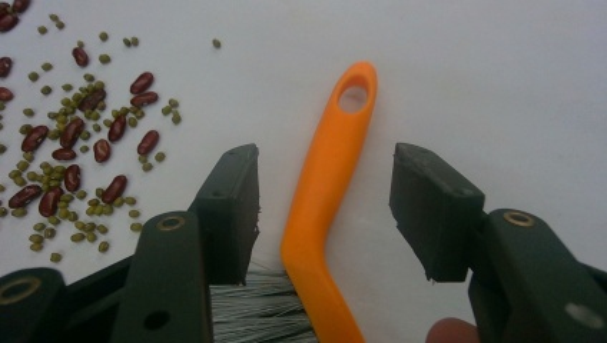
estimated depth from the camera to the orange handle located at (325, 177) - 14 cm
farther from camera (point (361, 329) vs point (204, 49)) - point (204, 49)
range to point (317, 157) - 15 cm
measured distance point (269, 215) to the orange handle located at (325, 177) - 3 cm
